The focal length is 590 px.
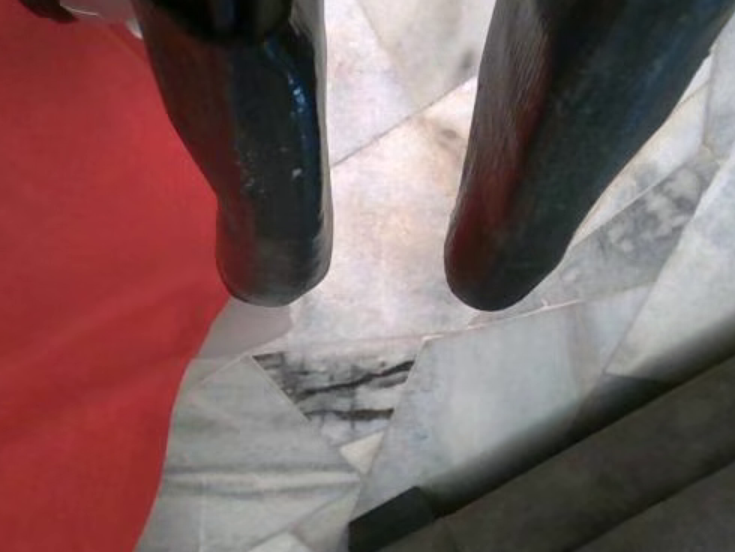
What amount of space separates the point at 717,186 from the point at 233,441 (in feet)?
2.25

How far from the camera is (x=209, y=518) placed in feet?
2.64

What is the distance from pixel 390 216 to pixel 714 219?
43.2 cm

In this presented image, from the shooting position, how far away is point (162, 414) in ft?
1.20

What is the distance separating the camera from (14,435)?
258 millimetres

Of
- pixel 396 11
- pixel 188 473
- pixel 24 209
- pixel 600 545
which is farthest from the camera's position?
pixel 188 473

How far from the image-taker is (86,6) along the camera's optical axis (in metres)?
0.23

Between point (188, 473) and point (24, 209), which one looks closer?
point (24, 209)

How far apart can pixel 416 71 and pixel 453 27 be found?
0.05 m

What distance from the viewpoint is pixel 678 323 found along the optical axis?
0.84 m

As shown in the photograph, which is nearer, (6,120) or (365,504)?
(6,120)

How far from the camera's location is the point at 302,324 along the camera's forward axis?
69.3cm

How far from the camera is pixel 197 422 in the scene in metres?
0.73

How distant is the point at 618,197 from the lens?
72.1 cm

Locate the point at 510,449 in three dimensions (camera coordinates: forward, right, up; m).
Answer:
(0.873, 0.209, -0.254)

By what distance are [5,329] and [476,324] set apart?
57.4 cm

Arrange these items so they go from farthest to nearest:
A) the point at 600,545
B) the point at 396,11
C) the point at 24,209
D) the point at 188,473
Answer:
1. the point at 188,473
2. the point at 600,545
3. the point at 396,11
4. the point at 24,209

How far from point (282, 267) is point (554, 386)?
2.667ft

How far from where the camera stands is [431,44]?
0.58m

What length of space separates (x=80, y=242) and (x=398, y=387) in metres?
0.52

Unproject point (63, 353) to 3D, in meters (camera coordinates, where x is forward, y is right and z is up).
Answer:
(0.295, -0.156, -0.040)

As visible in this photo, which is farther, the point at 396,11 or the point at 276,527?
the point at 276,527

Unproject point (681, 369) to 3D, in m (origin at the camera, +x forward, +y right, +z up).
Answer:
(0.878, 0.457, -0.137)
